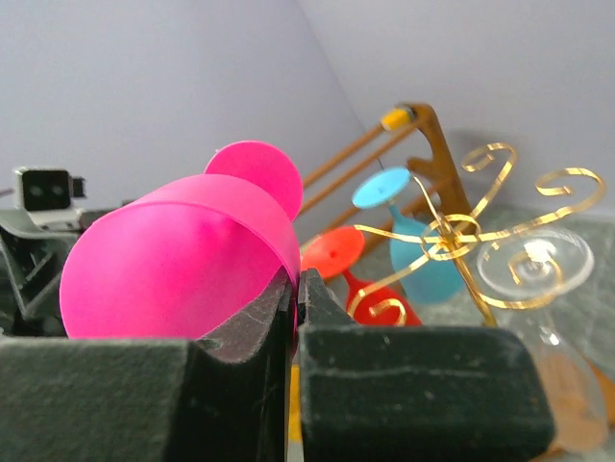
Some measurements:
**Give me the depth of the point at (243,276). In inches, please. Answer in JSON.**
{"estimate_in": 7.2}

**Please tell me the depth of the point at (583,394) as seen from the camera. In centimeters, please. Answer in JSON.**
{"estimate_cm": 30.7}

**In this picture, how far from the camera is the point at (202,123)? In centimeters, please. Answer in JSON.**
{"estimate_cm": 78.3}

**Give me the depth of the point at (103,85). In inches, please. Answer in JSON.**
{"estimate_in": 26.8}

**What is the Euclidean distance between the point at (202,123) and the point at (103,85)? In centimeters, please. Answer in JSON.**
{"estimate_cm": 18.8}

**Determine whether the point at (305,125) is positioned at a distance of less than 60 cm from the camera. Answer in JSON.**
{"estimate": false}

